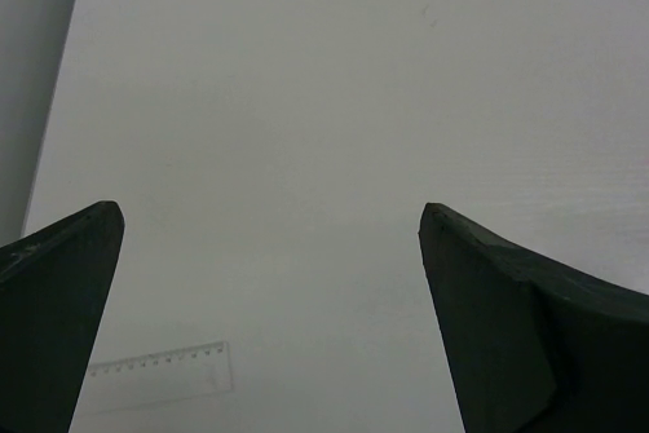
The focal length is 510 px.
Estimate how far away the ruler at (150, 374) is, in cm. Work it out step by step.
Real span ≈ 3.3 cm
Edges: (147, 355), (156, 402)
Span in pixels = √((156 - 147)² + (402 - 355)²) = 48 px
Depth = focal length × real span / span in pixels = 510 × 3.3 / 48 = 35.1 cm
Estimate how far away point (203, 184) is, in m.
0.41
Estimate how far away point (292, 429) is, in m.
0.33
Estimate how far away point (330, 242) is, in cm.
37.6
